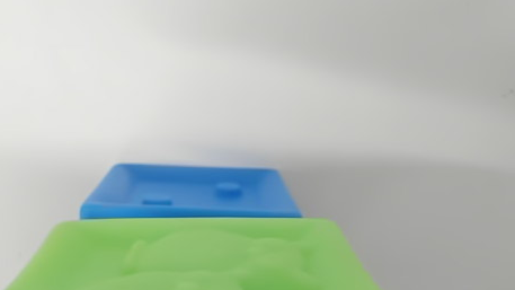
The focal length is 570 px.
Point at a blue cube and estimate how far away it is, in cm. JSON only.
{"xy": [149, 191], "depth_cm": 16.5}
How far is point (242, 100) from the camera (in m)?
0.181
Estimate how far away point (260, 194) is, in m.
0.168
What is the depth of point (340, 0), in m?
0.173
